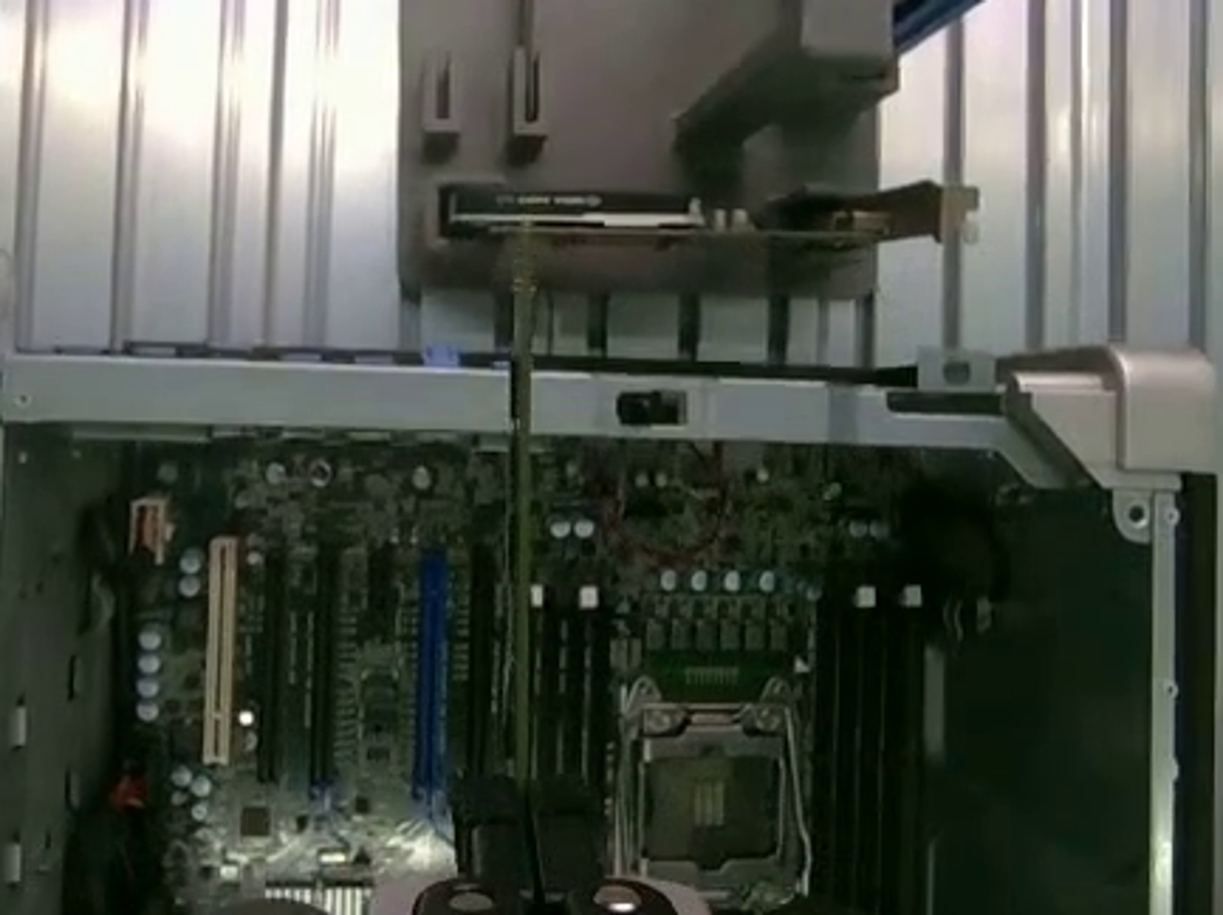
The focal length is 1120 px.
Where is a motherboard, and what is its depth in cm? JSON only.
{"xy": [320, 597], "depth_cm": 43.8}
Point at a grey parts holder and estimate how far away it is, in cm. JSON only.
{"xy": [611, 38], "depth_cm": 47.2}
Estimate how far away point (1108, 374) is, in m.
0.325
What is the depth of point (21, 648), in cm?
31.6
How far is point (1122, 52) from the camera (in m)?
0.508
